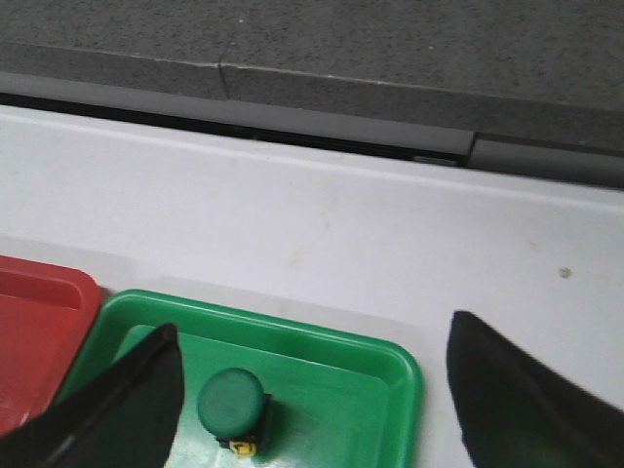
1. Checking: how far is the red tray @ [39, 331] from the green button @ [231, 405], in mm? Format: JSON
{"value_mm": 211}
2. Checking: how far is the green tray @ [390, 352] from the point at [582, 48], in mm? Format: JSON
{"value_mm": 287}
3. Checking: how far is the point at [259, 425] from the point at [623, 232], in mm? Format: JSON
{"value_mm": 334}
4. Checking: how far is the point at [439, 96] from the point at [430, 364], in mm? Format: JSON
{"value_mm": 205}
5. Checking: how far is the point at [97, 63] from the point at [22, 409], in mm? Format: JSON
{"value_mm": 293}
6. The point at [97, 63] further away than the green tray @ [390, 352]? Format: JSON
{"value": true}
